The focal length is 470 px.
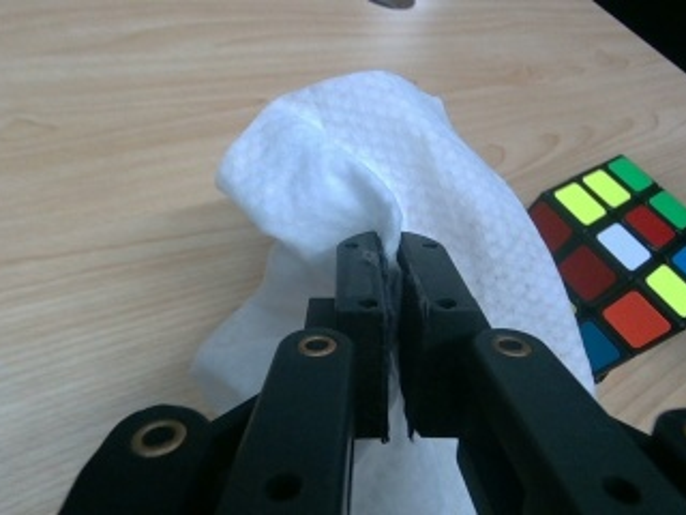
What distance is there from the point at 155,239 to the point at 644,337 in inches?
6.40

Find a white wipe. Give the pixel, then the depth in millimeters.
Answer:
[371,140], 117 millimeters

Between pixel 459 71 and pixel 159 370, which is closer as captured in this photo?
pixel 159 370

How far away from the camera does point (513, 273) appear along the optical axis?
4.38 inches

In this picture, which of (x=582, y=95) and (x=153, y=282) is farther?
(x=582, y=95)

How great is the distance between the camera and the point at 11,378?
128 millimetres

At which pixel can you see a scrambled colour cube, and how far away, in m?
[642, 258], 0.142 m

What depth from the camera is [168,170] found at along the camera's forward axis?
0.187 m

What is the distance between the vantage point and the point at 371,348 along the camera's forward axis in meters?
0.072

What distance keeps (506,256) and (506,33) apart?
1.002 ft

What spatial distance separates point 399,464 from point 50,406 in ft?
0.329

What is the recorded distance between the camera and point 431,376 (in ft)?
0.243

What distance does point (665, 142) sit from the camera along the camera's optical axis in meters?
0.316

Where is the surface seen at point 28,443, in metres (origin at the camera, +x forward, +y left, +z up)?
(0.121, 0.082, -0.049)

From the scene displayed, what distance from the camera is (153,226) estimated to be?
0.556ft

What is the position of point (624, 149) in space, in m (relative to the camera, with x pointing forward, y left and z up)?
(0.295, -0.180, 0.069)

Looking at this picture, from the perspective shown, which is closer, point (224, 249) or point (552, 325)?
point (552, 325)

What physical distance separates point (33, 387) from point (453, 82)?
0.263 meters

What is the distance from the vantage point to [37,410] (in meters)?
0.125
